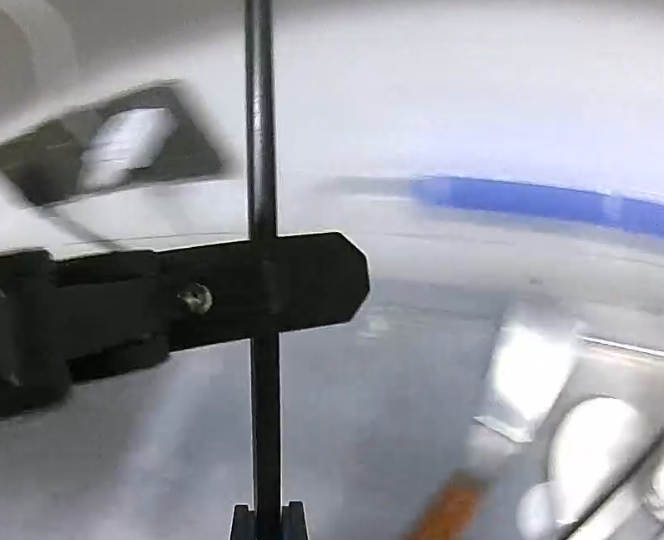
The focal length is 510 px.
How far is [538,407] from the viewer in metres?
0.24

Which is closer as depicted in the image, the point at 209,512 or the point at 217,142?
the point at 209,512

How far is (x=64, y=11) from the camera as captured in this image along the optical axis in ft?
0.85

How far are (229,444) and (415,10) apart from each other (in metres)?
0.25

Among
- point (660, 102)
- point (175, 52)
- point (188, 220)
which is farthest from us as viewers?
point (188, 220)

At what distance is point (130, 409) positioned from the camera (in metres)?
0.30

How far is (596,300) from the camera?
271 mm

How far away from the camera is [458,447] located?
0.24 m

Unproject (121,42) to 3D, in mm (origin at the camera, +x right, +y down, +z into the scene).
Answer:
(-120, -146, 278)

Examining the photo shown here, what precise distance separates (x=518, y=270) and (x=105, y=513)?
0.29 meters

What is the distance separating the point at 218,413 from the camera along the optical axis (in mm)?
285

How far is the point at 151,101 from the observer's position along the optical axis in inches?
12.42

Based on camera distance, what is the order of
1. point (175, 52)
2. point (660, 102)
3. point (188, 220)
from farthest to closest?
point (188, 220)
point (175, 52)
point (660, 102)

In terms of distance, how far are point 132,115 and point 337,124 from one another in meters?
0.14

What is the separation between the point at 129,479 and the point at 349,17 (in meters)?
0.28

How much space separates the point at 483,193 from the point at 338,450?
0.17m

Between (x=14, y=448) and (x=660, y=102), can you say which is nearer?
(x=660, y=102)

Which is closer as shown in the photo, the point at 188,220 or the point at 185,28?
the point at 185,28

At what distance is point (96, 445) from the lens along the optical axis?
11.49 inches

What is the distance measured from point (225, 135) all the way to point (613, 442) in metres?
0.29

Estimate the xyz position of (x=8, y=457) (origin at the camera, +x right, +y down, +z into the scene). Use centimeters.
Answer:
(-23.4, 12.8, 30.4)

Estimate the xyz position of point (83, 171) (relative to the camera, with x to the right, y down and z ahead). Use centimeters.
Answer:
(-20.0, -9.0, 39.0)

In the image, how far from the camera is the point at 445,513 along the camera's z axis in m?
0.22
